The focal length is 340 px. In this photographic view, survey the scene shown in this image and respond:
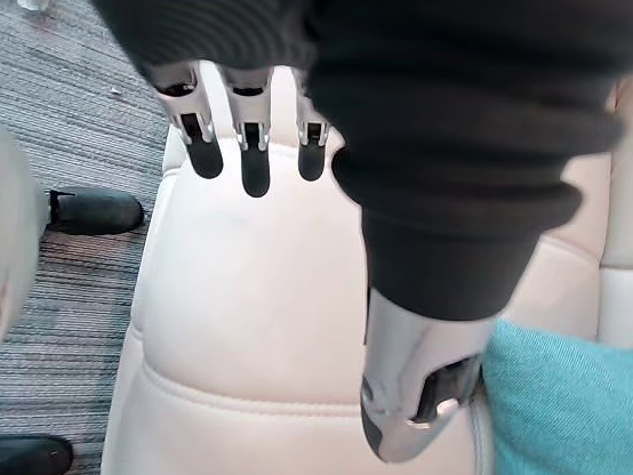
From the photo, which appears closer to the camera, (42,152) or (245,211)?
(245,211)

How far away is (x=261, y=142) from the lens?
16.5 centimetres

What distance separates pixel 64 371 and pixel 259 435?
0.442m

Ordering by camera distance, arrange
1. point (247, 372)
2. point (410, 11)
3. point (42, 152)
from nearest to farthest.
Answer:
point (410, 11)
point (247, 372)
point (42, 152)

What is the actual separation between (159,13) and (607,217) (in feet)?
1.908

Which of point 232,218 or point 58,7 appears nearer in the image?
point 232,218

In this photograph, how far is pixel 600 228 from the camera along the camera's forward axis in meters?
0.458

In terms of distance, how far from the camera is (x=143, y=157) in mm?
555

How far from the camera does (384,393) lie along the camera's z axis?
2.98 inches

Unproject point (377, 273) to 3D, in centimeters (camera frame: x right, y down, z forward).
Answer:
(1.2, 0.7, 6.7)

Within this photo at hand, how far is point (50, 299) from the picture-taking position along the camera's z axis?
497 mm

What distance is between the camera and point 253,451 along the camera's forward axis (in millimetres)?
218

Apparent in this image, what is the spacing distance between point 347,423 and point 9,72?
0.629 m

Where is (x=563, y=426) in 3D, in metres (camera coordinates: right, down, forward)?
(0.199, 0.152, 0.275)

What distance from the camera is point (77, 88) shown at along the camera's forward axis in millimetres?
523

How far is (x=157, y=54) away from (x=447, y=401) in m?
0.096

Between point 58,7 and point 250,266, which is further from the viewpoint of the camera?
point 58,7

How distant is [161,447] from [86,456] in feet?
1.339

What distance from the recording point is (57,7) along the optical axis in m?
0.523

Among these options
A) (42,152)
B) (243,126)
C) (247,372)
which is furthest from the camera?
(42,152)

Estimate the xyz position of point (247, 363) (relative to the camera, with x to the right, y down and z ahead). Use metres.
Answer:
(-0.046, 0.084, 0.227)

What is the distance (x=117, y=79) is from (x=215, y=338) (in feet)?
1.662

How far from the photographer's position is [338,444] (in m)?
0.236
